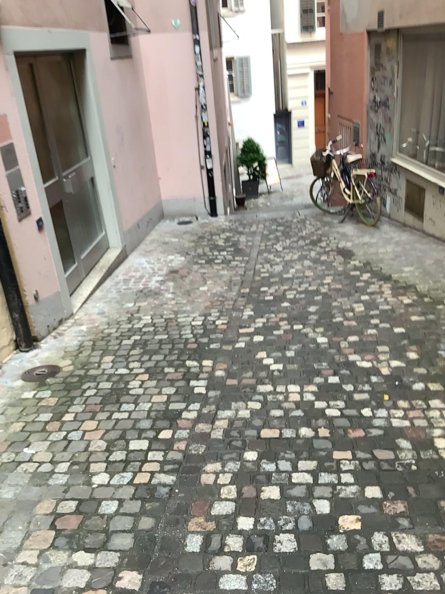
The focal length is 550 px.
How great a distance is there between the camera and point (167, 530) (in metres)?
2.20

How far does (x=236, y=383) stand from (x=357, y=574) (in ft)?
5.37

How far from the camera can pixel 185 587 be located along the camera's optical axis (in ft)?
6.29

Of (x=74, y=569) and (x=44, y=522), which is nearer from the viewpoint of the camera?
(x=74, y=569)

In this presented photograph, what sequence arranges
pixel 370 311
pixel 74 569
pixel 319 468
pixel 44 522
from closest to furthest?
1. pixel 74 569
2. pixel 44 522
3. pixel 319 468
4. pixel 370 311

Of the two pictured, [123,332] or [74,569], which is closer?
[74,569]

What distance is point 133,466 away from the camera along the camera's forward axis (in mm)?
2626

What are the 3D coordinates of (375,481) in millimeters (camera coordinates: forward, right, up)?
(2406, 675, -813)

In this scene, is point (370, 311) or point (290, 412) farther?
point (370, 311)

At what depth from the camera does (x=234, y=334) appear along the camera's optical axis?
4.25 metres

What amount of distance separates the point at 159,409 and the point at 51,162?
2680 millimetres

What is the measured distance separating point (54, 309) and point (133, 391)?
155cm

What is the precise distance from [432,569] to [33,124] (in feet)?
13.7

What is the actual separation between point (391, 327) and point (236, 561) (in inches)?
99.0

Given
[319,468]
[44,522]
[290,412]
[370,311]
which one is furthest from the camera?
[370,311]

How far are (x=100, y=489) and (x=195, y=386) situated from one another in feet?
3.62

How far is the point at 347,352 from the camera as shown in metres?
3.76

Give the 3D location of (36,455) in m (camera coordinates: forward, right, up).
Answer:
(2.75, -0.93, -0.80)

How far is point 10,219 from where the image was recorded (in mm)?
3987

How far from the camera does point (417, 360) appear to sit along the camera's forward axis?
3.54m

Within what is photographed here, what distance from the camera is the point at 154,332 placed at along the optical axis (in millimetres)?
4414

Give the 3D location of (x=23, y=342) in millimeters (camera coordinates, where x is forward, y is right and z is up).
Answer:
(4127, -1492, -343)

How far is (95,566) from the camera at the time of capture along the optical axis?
6.64 ft
